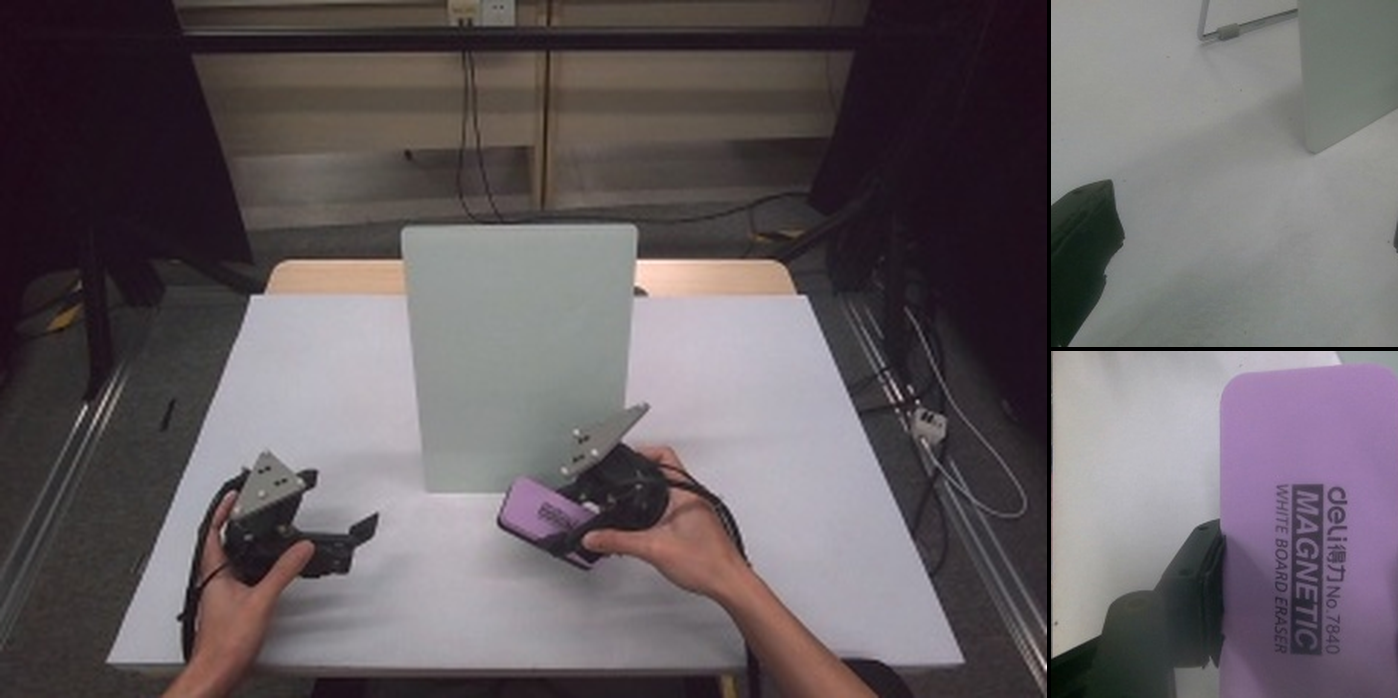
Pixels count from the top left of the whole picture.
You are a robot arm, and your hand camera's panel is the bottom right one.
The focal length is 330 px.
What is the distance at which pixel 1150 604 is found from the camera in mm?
68

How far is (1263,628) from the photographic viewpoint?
0.262 ft

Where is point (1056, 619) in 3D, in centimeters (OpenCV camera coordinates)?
(-8.0, 4.6, 17.1)

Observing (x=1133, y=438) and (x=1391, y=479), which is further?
(x=1133, y=438)

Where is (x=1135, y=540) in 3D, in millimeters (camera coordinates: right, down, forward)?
(-45, 8, 176)

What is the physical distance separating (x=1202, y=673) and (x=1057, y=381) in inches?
8.42

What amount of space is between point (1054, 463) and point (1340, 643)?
19.8cm

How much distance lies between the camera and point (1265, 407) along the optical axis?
0.078 m

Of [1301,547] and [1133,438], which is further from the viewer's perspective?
[1133,438]

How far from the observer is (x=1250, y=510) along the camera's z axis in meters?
0.081

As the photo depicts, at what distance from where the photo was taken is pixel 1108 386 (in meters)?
0.227

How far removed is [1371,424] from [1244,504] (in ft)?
0.118

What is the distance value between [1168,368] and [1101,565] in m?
0.134

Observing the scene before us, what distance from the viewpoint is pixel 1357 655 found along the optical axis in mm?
71

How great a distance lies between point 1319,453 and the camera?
7.4cm

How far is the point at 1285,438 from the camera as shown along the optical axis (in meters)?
0.077
